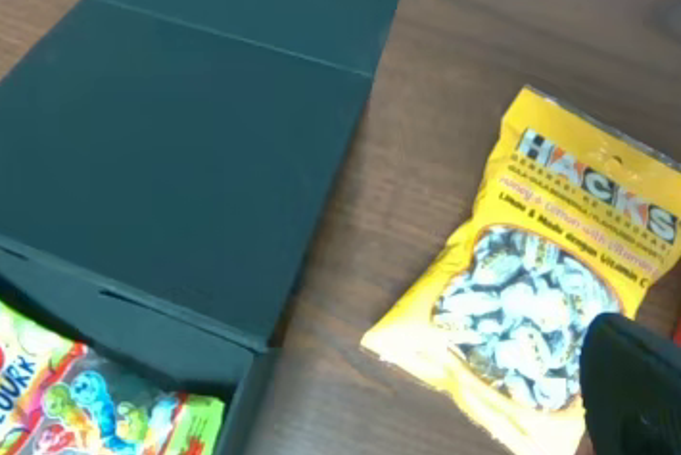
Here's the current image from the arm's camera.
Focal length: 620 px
Fill the blank with right or left so the sentence is incorrect for the camera view: 'The gripper is not to the ___ of the dark lid at x=140, y=162.'
Answer: right
Which direction, right or left, should a viewer glance to move from the yellow packet at x=591, y=214 over to the dark lid at x=140, y=162 in this picture?
Answer: left
